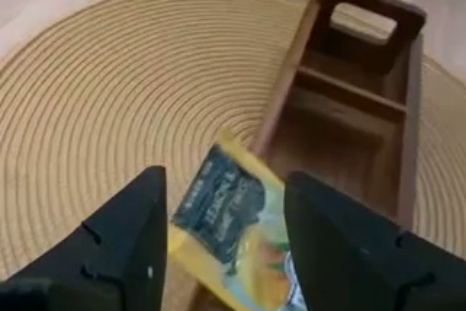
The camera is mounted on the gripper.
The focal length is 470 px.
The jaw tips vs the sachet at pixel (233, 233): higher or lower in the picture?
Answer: Higher
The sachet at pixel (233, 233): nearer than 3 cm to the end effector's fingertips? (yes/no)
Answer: No
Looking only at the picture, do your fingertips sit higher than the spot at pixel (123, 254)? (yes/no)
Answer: Yes
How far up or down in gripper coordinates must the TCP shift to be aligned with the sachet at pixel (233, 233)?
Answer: Down by 4.7 cm
